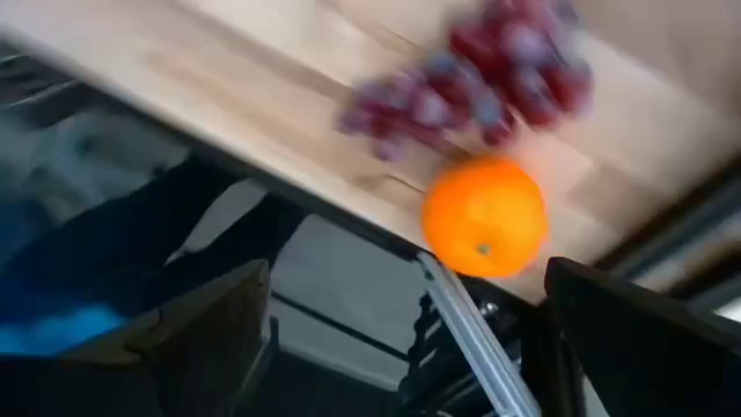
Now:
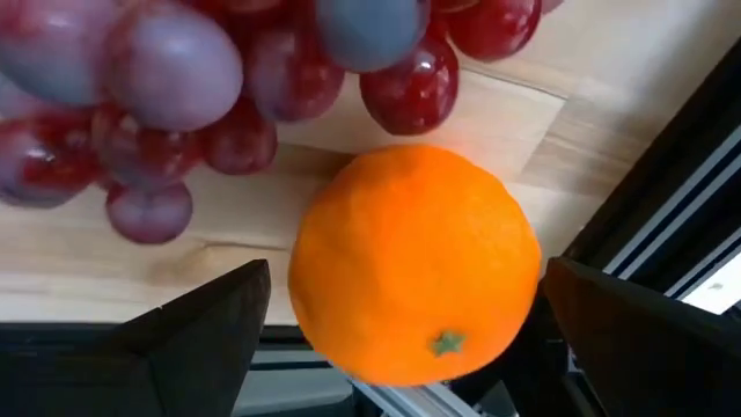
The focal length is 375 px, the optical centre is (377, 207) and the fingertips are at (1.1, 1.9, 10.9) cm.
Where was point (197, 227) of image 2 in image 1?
[390, 164]
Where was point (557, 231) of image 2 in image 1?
[586, 247]
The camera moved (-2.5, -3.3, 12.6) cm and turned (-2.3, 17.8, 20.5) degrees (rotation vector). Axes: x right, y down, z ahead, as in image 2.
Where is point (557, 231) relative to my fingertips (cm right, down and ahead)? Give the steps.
Match in image 1: (586, 247)
Lens distortion: small
Corrected for the turn = (586, 247) rotated by (2.3, -17.8, -20.5) degrees = (452, 180)
Shift in x = 452 - 557 = -105 px
Pixels from centre = 452 - 377 = 75 px
Depth = (focal length * move right - pixels from centre * move ahead) / shift = (375 * (-2.5) - 75 * 12.6) / (-105) = (-937.5 - 945) / (-105) = -1882.5 / (-105) = 17.9 cm
Right of the camera = (x - centre x) * depth / focal length = (557 - 377) * 17.9 / 375 = 8.6 cm
Down from the camera = (y - centre y) * depth / focal length = (231 - 207) * 17.9 / 375 = 1.1 cm
From the fingertips = (right, down, depth) - fingertips = (8.6, 1.1, 17.9) - (1.1, 1.9, 10.9) = (7.5, -0.8, 7.0) cm
Between the fingers? no
